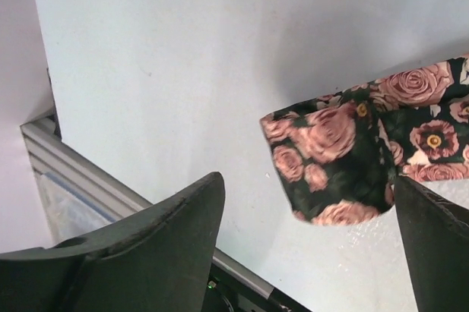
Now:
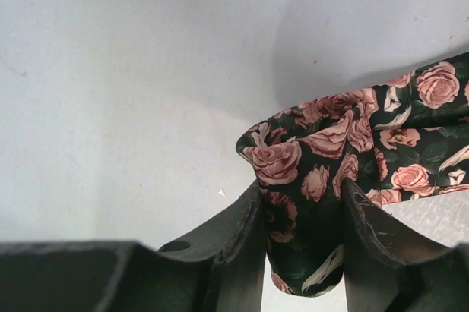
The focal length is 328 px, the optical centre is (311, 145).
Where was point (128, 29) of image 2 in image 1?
[209, 51]
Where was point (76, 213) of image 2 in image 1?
[177, 170]
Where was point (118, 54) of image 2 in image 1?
[204, 67]
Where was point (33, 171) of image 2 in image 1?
[154, 137]
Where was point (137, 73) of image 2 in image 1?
[214, 82]
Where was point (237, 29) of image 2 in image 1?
[280, 58]
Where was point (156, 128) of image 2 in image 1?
[226, 122]
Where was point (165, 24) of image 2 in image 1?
[232, 50]
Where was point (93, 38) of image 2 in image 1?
[189, 55]
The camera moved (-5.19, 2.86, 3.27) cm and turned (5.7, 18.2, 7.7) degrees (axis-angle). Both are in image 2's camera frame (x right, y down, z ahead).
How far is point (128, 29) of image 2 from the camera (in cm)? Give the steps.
In image 1: (209, 51)
Lens distortion: small
Without the rotation = (209, 51) rotated by (-5.7, -18.2, -7.7) degrees = (70, 97)
Shift in y = 97 - 29 = 68 px
Pixels from centre = 97 - 145 = -48 px
Depth = (focal length × move down - pixels from centre × move ahead) / shift = (328 × 2.86 - (-48) × 3.27) / 68 = (938.08 - (-156.96)) / 68 = 1095.04 / 68 = 16.1 cm
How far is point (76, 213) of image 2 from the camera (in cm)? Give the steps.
In image 1: (177, 170)
Lens distortion: small
Without the rotation = (177, 170) rotated by (-5.7, -18.2, -7.7) degrees = (37, 243)
Shift in x = 37 - 76 = -39 px
Pixels from centre = 37 - 311 = -274 px
Depth = (focal length × move right - pixels from centre × move ahead) / shift = (328 × (-5.19) - (-274) × 3.27) / (-39) = (-1702.32 - (-895.98)) / (-39) = -806.34 / (-39) = 20.7 cm
